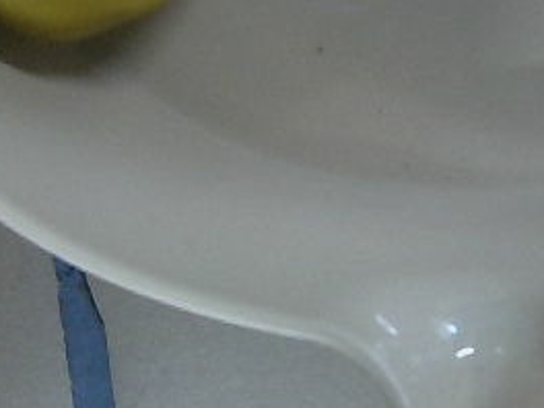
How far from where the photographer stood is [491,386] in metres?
0.137

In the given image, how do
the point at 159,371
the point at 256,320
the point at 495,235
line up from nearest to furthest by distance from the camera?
the point at 256,320 → the point at 495,235 → the point at 159,371

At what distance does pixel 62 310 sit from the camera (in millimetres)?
233

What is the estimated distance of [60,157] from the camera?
16.7 centimetres

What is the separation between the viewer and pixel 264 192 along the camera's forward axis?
0.615 feet

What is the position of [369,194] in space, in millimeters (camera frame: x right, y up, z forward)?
(19, 2, 189)

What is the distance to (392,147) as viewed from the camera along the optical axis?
0.192m

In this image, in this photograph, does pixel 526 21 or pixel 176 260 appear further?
pixel 526 21

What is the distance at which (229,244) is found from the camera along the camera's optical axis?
163 mm

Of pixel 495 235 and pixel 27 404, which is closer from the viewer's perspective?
pixel 495 235

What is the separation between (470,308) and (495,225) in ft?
0.123

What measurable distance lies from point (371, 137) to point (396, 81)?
1.2 cm

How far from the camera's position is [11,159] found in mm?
155

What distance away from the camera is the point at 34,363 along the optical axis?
0.238 m

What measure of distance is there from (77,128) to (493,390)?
8.9 cm

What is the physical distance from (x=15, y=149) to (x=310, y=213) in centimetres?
5.4

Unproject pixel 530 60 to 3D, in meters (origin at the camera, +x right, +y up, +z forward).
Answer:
(0.051, 0.029, 0.186)

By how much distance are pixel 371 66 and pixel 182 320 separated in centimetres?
7.8

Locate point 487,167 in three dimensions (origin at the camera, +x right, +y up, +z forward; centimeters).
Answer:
(4.3, 0.7, 18.9)

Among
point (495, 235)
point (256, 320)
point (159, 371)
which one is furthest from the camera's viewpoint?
point (159, 371)

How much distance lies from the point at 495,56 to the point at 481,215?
0.032 meters

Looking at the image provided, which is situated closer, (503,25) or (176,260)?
(176,260)

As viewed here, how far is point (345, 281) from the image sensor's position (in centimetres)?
15.5
